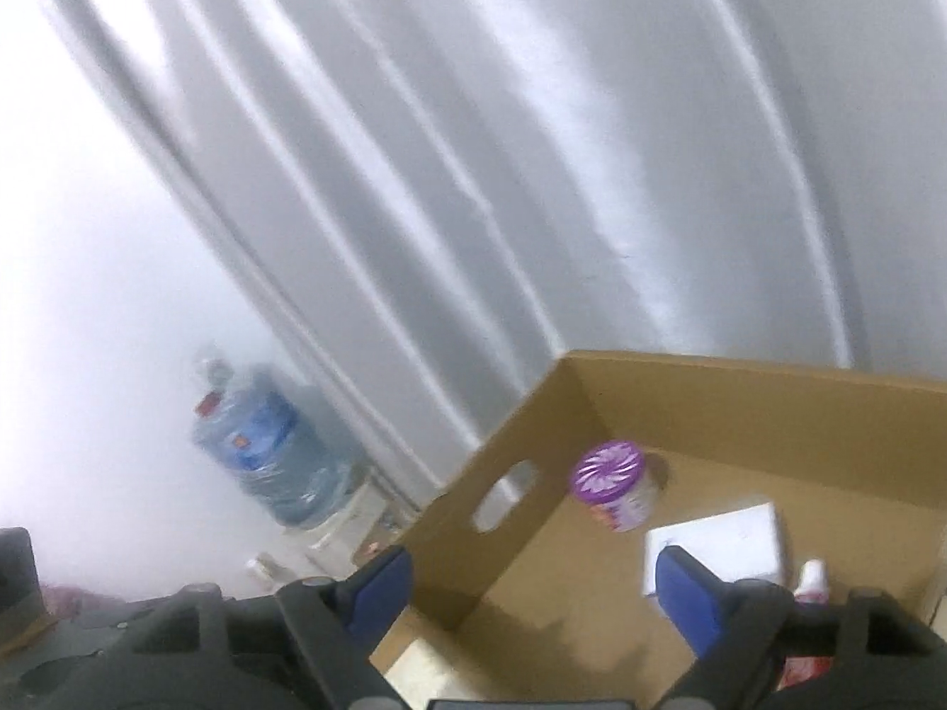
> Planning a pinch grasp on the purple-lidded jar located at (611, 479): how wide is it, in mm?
82 millimeters or so.
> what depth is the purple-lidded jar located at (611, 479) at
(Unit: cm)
That's 46.4 centimeters.
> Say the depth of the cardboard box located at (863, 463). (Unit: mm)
Maybe 341 millimeters.
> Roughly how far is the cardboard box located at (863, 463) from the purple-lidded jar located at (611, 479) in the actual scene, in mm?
Looks like 217 millimeters.
